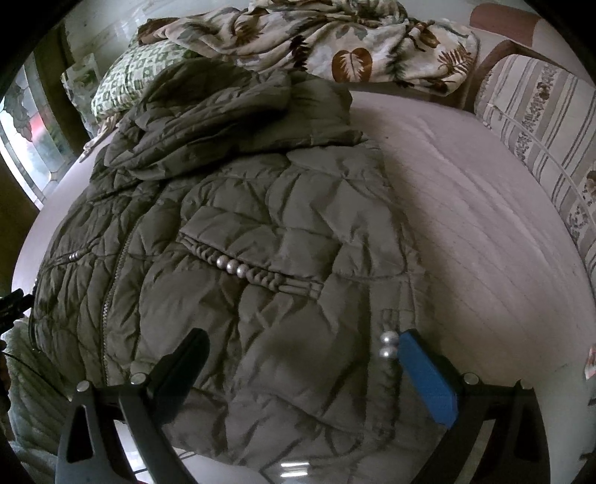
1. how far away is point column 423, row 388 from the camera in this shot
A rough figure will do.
8cm
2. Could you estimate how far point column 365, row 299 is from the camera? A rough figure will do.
15cm
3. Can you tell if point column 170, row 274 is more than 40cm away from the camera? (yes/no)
No
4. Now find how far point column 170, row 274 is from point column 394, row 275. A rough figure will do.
17cm
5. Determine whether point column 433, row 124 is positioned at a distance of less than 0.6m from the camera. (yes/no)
Yes
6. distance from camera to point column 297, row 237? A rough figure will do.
18cm
